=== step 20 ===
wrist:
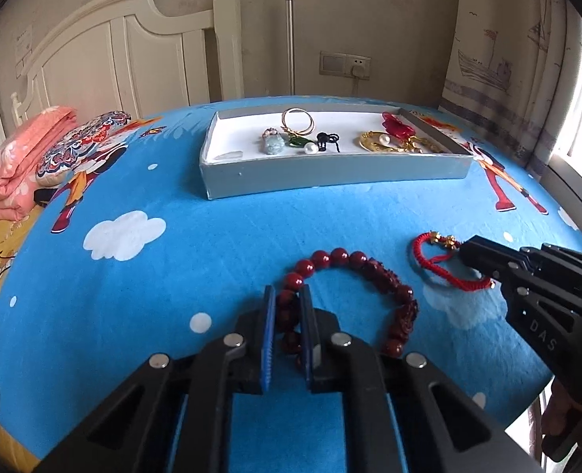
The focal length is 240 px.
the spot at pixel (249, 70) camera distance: 70.0 cm
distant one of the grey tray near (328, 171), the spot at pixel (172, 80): the spot at pixel (172, 80)
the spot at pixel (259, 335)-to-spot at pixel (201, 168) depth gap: 9.7 cm
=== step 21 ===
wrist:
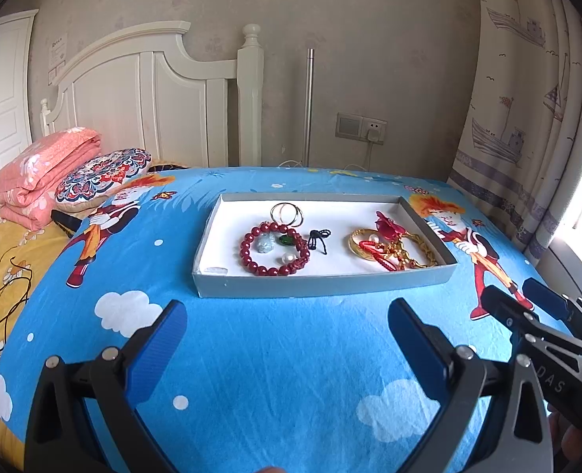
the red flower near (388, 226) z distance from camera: 29.7 cm
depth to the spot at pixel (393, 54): 59.9 cm
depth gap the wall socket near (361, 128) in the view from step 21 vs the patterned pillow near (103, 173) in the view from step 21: 22.5 cm
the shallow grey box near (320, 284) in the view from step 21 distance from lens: 22.9 cm
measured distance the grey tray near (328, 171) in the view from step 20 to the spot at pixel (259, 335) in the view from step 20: 15.7 cm
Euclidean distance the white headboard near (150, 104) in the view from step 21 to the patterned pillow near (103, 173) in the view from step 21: 41.5 cm
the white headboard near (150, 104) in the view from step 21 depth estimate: 76.4 cm
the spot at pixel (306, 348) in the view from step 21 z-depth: 19.4 cm
